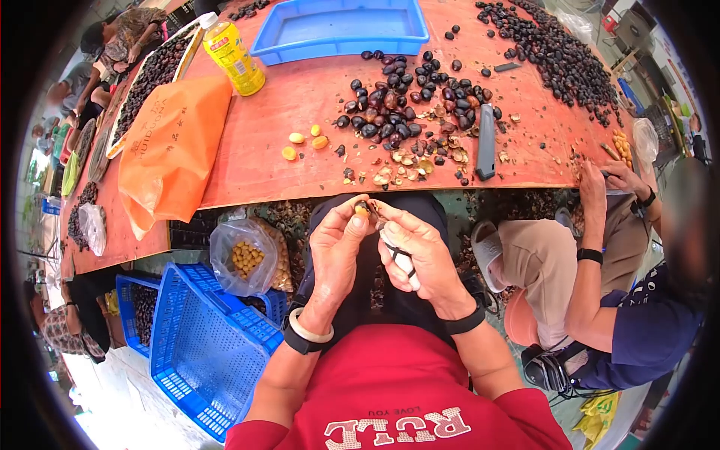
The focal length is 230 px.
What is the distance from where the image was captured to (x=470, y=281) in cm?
29.3

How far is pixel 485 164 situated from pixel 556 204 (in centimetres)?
72.4

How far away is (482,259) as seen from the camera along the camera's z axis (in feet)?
2.254

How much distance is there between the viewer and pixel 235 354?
0.548 meters

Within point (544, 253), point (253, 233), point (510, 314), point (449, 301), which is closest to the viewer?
point (449, 301)

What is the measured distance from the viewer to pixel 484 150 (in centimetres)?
34.0

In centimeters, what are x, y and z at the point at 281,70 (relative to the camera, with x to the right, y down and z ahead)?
(-18.1, -32.0, 39.1)

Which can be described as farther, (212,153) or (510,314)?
(510,314)

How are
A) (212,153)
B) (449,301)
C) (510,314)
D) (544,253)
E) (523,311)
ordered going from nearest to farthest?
(449,301) < (544,253) < (212,153) < (523,311) < (510,314)

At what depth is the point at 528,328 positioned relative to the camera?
0.575m

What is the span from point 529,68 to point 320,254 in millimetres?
658

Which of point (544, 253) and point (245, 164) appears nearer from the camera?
point (544, 253)

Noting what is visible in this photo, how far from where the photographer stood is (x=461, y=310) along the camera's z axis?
0.836ft

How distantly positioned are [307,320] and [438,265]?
17.4cm

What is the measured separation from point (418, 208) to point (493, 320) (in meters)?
0.624

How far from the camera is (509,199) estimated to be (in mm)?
722

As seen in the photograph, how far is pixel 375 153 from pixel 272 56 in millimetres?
313

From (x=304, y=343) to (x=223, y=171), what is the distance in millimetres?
327

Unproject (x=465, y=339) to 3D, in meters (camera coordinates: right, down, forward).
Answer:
(0.137, 0.164, 0.268)

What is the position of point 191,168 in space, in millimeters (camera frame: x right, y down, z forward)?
(-322, -98, 327)

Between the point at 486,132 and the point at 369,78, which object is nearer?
the point at 486,132

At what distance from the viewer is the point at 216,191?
357 millimetres

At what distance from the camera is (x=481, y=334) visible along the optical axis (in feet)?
0.850
